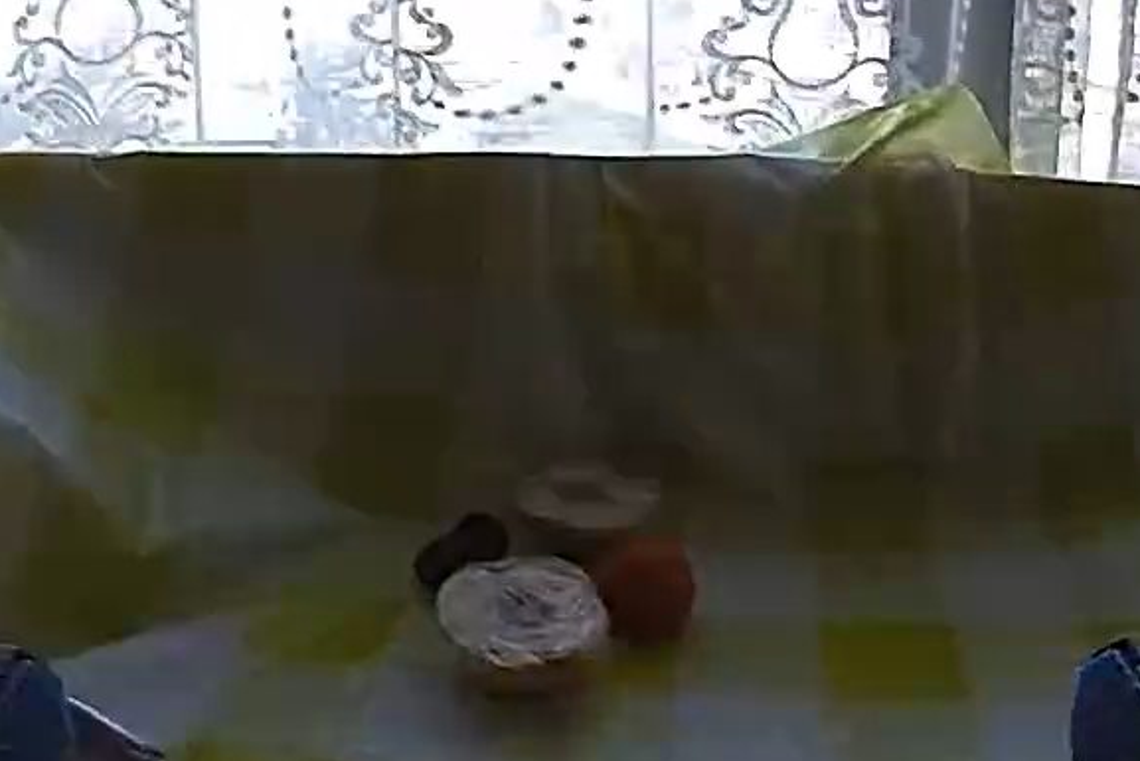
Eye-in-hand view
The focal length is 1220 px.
1. Wider than 40 mm? I mean the plastic-wrapped halved pale fruit at [526, 621].
A: No B: Yes
B
